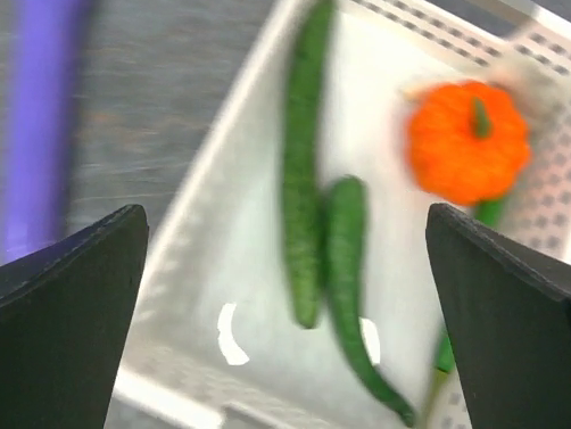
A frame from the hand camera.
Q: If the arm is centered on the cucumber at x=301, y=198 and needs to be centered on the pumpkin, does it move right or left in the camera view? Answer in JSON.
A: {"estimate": "right"}
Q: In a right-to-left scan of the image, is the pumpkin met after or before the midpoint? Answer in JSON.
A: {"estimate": "before"}
